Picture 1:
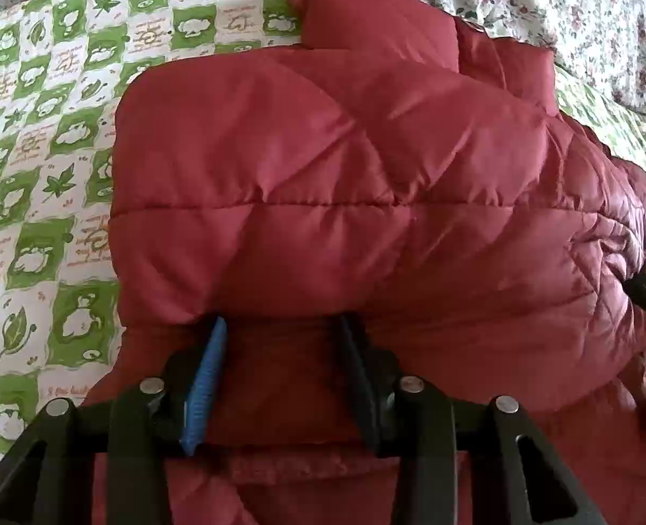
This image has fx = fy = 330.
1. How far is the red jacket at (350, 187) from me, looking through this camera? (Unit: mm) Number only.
101
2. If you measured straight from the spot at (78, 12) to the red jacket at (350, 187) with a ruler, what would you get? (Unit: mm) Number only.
304
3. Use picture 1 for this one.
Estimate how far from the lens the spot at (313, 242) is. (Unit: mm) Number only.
100
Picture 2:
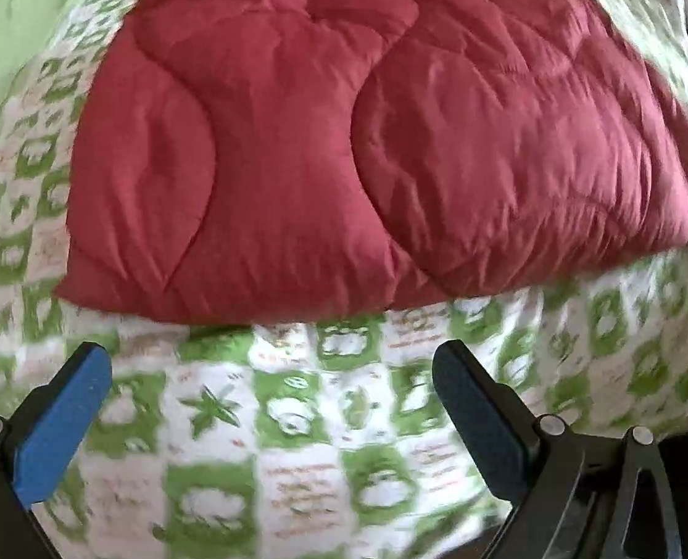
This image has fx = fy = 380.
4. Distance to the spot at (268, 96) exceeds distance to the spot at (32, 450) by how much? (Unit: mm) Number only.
106
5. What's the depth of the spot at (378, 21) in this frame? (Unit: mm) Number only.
184
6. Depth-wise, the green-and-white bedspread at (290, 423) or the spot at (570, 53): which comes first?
green-and-white bedspread at (290, 423)
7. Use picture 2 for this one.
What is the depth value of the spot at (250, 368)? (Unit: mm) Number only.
182
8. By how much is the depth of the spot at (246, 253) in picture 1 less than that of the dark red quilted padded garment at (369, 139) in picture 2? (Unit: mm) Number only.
61
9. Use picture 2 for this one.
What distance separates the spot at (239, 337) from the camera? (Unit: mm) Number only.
190
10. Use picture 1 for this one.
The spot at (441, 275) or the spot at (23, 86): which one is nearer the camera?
spot at (441, 275)
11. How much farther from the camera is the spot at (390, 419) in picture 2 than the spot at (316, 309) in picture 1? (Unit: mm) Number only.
94
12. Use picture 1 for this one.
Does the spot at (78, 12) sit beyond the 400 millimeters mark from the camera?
no
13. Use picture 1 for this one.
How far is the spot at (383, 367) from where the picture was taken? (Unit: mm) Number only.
88
